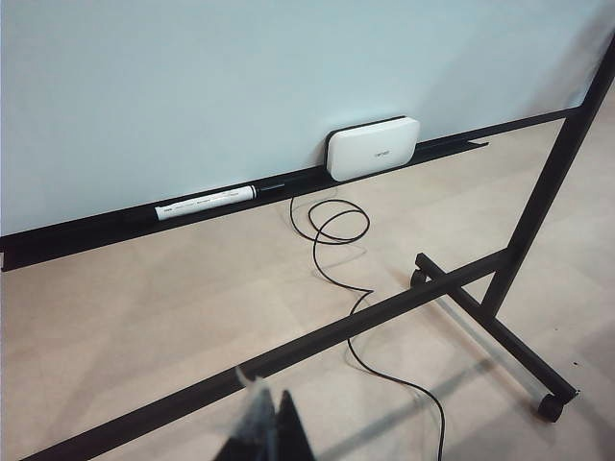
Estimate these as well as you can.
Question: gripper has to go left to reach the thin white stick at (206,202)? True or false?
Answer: true

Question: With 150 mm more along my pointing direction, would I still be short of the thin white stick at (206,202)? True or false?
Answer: true

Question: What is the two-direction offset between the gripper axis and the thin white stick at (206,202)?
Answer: left: 112 mm, then down: 119 mm

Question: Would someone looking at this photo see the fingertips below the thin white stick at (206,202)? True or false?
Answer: true

